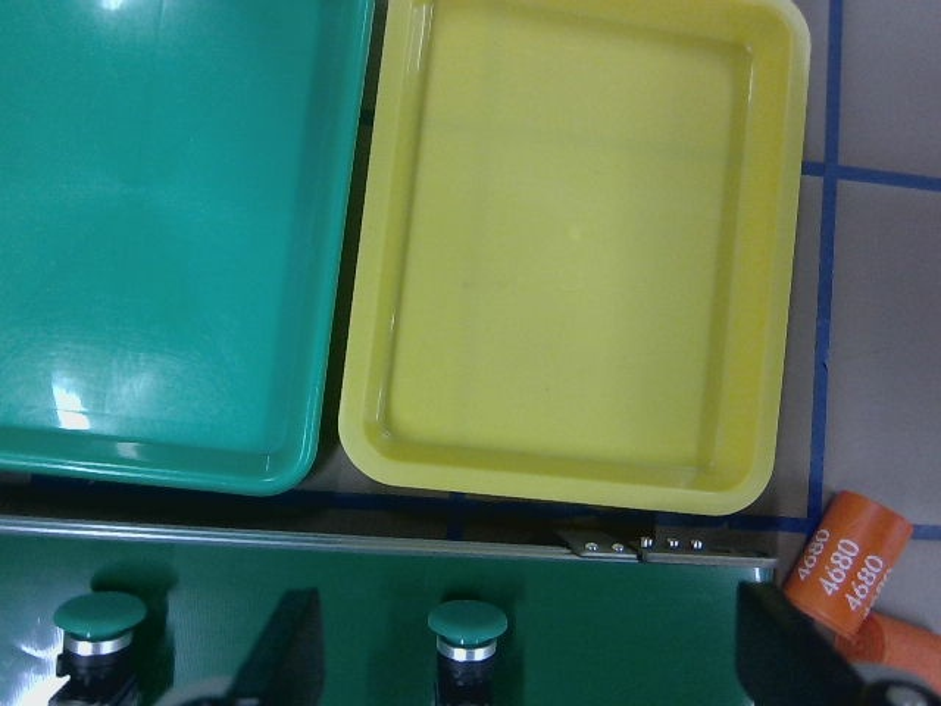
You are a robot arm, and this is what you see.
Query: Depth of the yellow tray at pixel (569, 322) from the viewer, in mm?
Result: Roughly 433 millimeters from the viewpoint.
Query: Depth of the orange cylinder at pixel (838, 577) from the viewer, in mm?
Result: Roughly 416 millimeters from the viewpoint.
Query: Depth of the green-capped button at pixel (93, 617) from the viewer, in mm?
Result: Roughly 323 millimeters from the viewpoint.
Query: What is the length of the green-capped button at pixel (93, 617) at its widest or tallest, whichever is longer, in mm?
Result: About 40 millimeters, I think.
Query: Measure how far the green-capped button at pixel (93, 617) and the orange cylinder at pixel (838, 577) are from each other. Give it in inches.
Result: Estimated: 16.3 inches.
